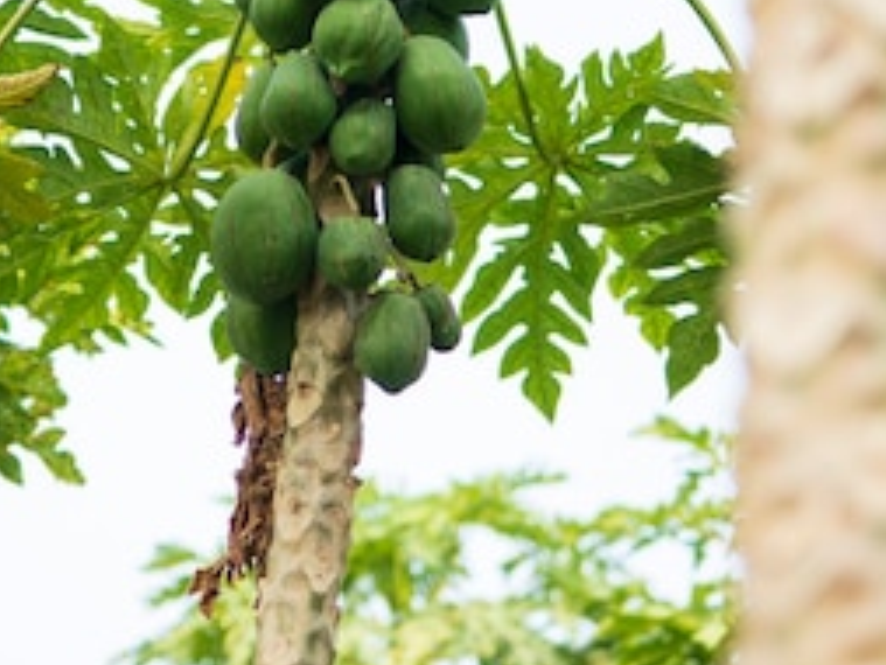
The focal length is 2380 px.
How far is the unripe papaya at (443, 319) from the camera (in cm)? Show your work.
Opposite edges: (433, 284), (450, 353)
Actual span ≈ 9.7 cm
Span in pixels = √((450 − 433)² + (353 − 284)²) = 71 px
Depth = focal length × actual span / span in pixels = 2380 × 9.7 / 71 = 325.2 cm
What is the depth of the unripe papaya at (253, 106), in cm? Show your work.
Opposite edges: (261, 60), (261, 163)
Actual span ≈ 14.3 cm
Span in pixels = 163 − 60 = 103 px
Depth = focal length × actual span / span in pixels = 2380 × 14.3 / 103 = 330.4 cm
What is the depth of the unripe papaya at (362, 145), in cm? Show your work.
Opposite edges: (362, 98), (362, 182)
Actual span ≈ 11.2 cm
Span in pixels = 182 − 98 = 84 px
Depth = focal length × actual span / span in pixels = 2380 × 11.2 / 84 = 317.3 cm
